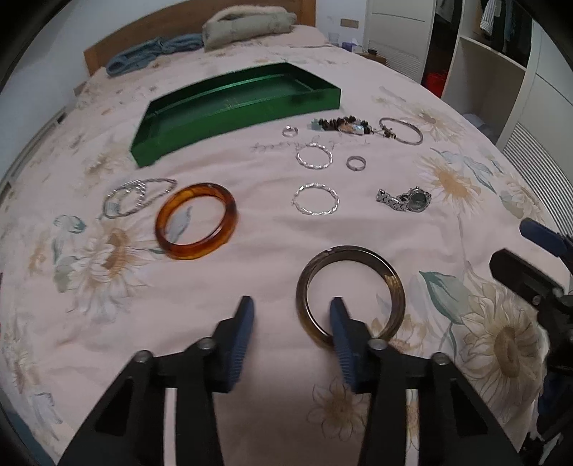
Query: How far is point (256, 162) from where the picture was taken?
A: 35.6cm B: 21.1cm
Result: B: 21.1cm
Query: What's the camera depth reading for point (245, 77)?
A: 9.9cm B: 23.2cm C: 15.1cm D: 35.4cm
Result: D: 35.4cm
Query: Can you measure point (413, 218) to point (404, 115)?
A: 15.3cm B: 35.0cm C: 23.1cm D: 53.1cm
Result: C: 23.1cm
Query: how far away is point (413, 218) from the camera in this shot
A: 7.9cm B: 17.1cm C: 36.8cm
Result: B: 17.1cm
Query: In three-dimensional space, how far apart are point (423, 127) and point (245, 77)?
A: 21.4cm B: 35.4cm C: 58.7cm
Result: B: 35.4cm
